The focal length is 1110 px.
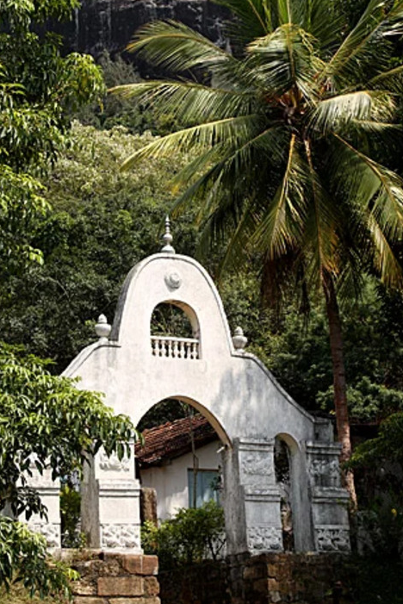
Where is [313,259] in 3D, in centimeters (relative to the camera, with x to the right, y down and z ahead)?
(179, -68, 1782)

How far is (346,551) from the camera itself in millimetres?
17324

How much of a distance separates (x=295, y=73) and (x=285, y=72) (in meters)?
0.23

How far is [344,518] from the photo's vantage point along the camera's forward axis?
17485 mm

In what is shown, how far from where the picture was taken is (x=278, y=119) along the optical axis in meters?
18.9

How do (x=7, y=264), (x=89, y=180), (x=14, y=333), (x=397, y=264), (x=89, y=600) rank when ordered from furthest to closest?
(x=89, y=180) → (x=14, y=333) → (x=397, y=264) → (x=89, y=600) → (x=7, y=264)

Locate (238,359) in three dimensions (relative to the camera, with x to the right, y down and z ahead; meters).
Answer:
(0.59, 0.91, 17.57)

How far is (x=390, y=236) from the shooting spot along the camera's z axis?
60.0 ft

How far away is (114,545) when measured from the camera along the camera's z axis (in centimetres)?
1553

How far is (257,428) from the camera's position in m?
17.4

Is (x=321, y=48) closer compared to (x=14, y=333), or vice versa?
(x=321, y=48)

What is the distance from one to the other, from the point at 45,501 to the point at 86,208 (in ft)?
51.6

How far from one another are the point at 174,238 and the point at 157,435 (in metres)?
6.09

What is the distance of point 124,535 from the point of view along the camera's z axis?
1559 cm

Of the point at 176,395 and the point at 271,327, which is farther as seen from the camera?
the point at 271,327

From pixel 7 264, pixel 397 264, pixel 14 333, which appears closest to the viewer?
pixel 7 264

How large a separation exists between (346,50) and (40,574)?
11.4m

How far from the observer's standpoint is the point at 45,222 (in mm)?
12490

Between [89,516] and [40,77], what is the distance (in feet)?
21.8

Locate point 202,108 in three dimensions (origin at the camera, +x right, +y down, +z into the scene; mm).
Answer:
(22, -3268, 18736)

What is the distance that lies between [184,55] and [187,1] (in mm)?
33811

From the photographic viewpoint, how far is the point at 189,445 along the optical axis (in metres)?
23.9

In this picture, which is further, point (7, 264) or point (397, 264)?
point (397, 264)
